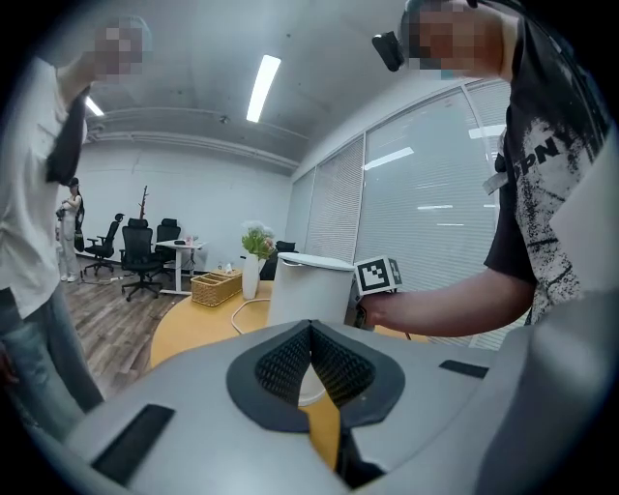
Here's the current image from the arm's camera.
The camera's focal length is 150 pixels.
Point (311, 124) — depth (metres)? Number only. 2.67
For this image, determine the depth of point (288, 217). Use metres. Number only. 3.35
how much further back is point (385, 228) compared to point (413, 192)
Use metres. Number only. 0.22
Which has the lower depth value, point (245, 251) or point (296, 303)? point (296, 303)
